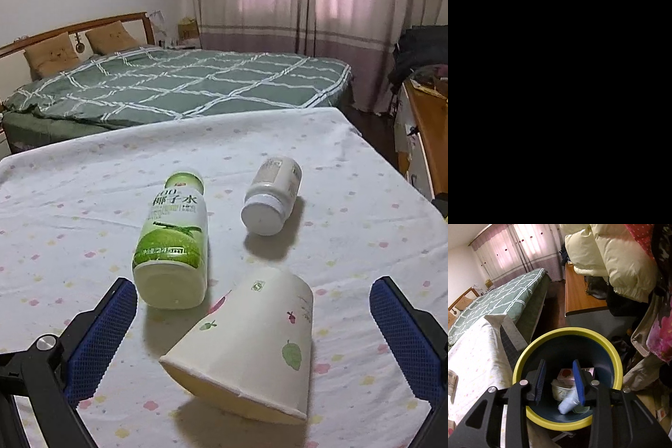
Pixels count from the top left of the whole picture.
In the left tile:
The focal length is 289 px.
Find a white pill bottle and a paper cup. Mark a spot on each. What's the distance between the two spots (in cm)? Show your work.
White pill bottle: pixel (272, 198), depth ≈ 26.3 cm
Paper cup: pixel (252, 343), depth ≈ 13.6 cm
Offset across the image ≈ 7.8 cm
Depth offset = 26.3 − 13.6 = 12.7 cm
Straight-line distance = √(offset across the image² + depth offset²) = √(7.8² + 12.7²) = 14.9 cm
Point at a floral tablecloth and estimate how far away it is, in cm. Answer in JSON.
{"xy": [65, 222], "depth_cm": 28.5}
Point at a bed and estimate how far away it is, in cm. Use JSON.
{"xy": [182, 80], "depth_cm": 149.8}
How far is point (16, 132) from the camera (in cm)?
132.3
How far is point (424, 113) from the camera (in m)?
1.187
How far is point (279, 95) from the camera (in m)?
1.211
